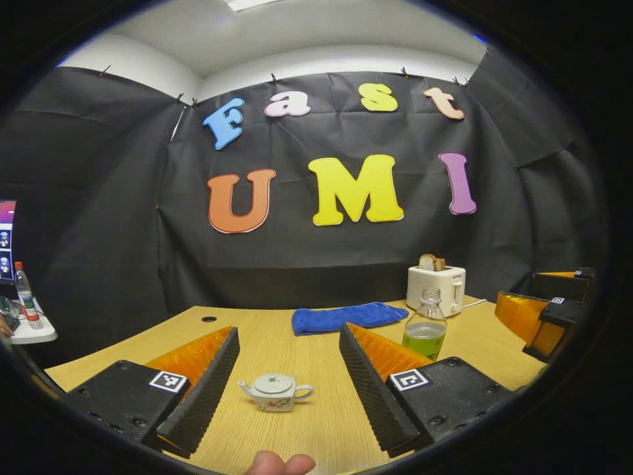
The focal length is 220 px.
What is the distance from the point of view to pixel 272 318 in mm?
655

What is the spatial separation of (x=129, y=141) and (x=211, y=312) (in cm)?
96.2

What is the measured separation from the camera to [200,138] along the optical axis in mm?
857

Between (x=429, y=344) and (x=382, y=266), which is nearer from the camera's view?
(x=429, y=344)

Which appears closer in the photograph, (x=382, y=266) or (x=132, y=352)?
(x=132, y=352)

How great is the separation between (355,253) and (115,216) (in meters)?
0.962

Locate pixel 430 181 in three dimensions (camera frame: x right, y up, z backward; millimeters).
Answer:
(455, 249, -719)

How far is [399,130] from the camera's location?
759 millimetres

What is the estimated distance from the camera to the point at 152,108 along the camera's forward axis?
2.172 feet

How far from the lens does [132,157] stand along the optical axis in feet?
2.000

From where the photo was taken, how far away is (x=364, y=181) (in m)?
0.751

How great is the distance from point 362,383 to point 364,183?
75.4 centimetres

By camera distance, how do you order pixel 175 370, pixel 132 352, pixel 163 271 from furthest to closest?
pixel 163 271, pixel 132 352, pixel 175 370

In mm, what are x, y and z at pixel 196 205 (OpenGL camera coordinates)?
(-519, 163, -801)

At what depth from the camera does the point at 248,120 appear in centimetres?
85.4

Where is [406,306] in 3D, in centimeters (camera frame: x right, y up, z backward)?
(32.2, -26.7, -65.5)

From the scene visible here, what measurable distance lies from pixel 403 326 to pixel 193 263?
829 mm

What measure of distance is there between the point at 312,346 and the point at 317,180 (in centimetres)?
63.7

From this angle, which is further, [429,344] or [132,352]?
[132,352]

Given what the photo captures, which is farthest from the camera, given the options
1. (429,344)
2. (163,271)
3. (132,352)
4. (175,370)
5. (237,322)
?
(163,271)

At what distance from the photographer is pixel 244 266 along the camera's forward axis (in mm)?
760

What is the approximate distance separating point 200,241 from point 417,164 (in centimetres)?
96.0

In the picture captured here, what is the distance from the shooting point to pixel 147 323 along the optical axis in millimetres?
609
